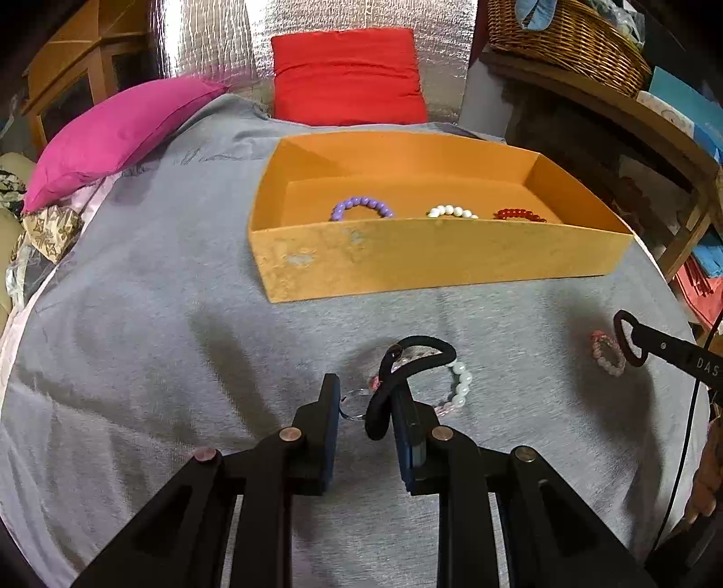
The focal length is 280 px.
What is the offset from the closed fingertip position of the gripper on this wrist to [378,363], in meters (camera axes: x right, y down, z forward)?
(0.011, -0.002, 0.036)

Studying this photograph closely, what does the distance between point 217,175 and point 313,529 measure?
424 mm

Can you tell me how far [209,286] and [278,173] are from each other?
0.135 metres

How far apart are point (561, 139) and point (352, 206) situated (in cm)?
91.7

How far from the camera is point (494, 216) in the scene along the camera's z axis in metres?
0.271

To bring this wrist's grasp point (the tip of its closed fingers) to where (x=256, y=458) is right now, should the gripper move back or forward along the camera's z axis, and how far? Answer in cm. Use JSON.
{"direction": "back", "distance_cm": 6.8}

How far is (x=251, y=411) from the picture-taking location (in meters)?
0.148

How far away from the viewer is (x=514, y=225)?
160 millimetres

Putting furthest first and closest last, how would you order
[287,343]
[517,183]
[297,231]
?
[517,183] > [287,343] > [297,231]

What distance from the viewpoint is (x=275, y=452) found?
2.60 inches

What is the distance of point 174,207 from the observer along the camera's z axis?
28.7cm

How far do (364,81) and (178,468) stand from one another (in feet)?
2.610

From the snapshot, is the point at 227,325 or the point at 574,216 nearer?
the point at 227,325

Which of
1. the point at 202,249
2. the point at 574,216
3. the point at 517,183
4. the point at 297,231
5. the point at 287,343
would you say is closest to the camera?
the point at 297,231

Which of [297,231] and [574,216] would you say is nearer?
[297,231]

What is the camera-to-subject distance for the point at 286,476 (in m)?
0.060

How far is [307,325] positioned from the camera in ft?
0.601

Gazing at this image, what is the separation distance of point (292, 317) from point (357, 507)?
0.419 feet

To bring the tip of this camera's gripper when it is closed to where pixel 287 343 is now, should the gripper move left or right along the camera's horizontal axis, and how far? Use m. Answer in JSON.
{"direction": "left", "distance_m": 0.048}

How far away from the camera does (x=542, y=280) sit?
213 millimetres

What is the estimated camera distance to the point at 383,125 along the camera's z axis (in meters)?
0.494

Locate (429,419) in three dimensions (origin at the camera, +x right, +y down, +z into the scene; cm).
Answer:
(2.2, 3.6, 8.4)

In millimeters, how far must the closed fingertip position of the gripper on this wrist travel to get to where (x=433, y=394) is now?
51

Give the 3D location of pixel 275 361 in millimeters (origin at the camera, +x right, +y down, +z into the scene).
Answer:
(-54, 33, 168)

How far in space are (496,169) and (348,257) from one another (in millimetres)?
300

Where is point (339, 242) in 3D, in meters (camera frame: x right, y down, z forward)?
(-0.013, -0.039, 0.157)

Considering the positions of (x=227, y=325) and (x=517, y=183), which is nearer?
(x=227, y=325)
